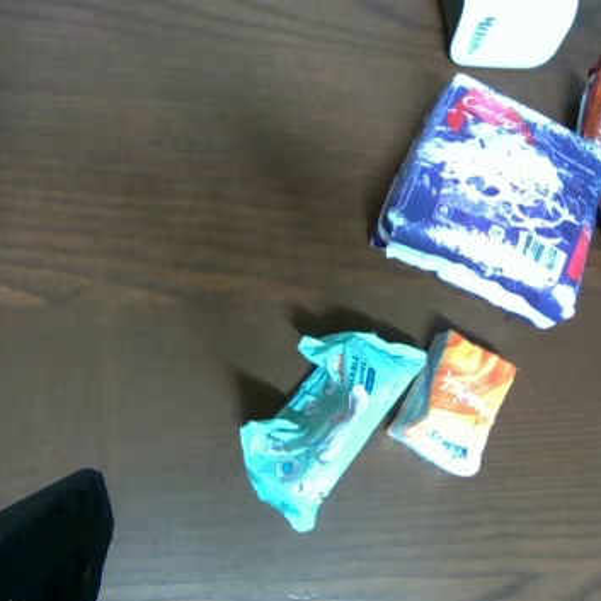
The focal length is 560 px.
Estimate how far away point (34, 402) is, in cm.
30.5
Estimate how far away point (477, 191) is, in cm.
33.0
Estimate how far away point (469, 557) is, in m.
0.334
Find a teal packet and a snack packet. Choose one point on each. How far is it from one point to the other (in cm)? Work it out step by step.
Teal packet: pixel (303, 445), depth ≈ 29.6 cm
Snack packet: pixel (443, 423), depth ≈ 31.8 cm
Difference in the image plane ≈ 7.8 cm
Depth difference = 31.8 - 29.6 = 2.2 cm
Distance = sqrt(difference in the image plane^2 + depth difference^2) = sqrt(7.8^2 + 2.2^2) = 8.1 cm
